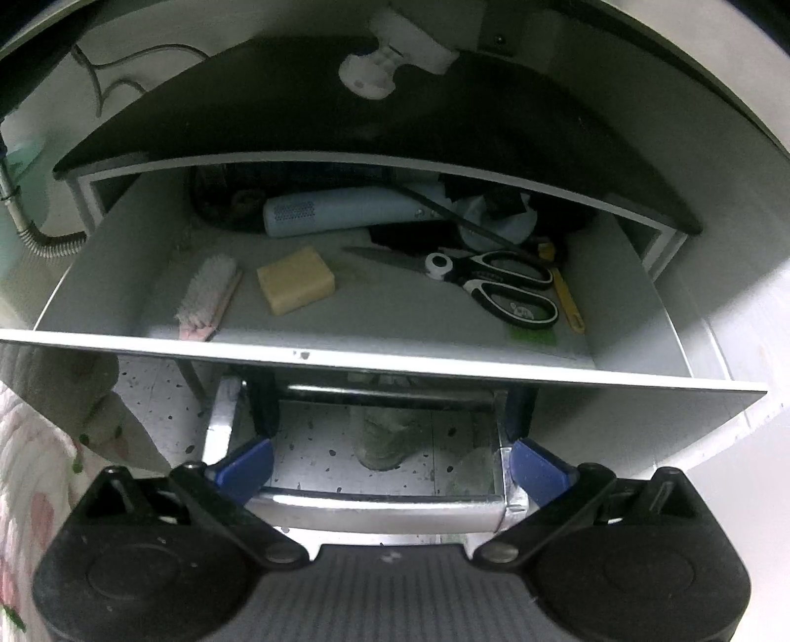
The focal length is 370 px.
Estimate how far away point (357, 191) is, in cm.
29.4
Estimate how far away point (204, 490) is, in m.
0.077
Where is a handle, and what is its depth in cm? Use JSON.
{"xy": [481, 288], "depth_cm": 28.9}
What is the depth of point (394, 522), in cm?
13.4
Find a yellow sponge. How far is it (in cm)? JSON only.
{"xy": [300, 279], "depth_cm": 27.1}
